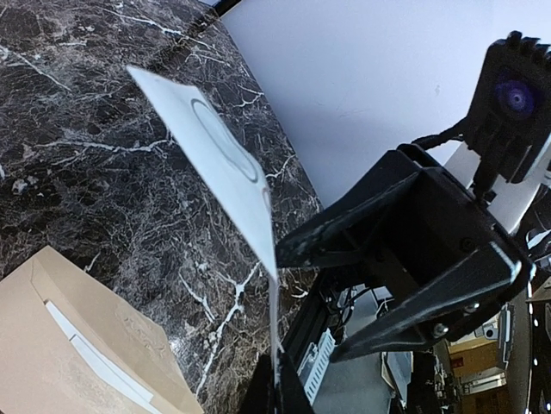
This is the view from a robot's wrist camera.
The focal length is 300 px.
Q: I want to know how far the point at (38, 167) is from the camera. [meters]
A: 0.214
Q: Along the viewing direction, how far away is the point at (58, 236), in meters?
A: 0.214
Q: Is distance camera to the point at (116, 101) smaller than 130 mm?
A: no
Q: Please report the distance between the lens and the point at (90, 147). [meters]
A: 0.270
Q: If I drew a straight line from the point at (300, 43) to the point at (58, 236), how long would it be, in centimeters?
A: 72.4
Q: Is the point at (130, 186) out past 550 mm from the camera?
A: no
